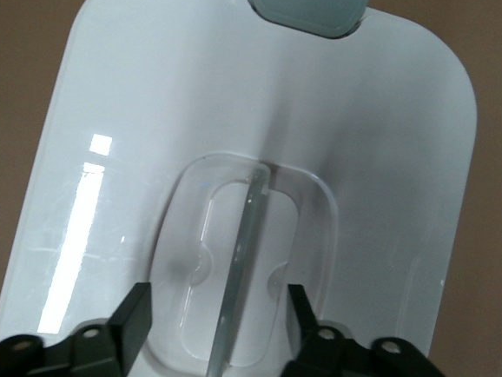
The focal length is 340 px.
(1) What lateral and vertical jog brings the TCP onto the line toward the grey clip?
(1) 50 millimetres to the right, 161 millimetres down (2) 50 millimetres to the left, 161 millimetres up (3) 50 millimetres to the left, 161 millimetres down (4) 50 millimetres to the right, 161 millimetres up
Solution: (4) 50 millimetres to the right, 161 millimetres up
(2) How far does the hand need to go straight ahead to be even with the grey clip?
(1) 34 millimetres (2) 53 millimetres
Solution: (2) 53 millimetres
